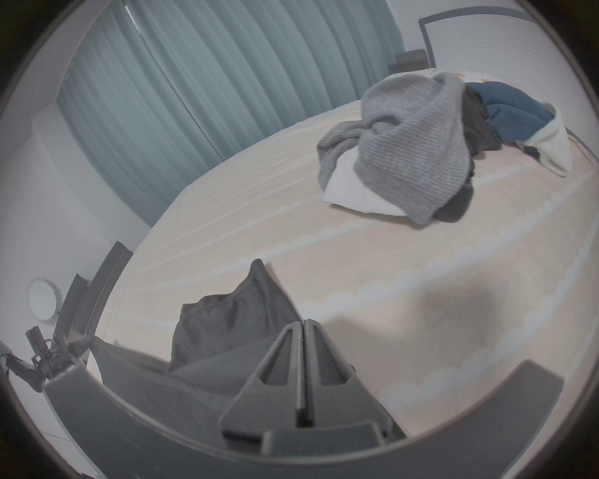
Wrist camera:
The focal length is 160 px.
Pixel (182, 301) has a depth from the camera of 205 mm.
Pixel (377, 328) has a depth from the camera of 99 mm.
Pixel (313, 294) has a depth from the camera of 136 mm.
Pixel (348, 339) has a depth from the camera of 103 mm.
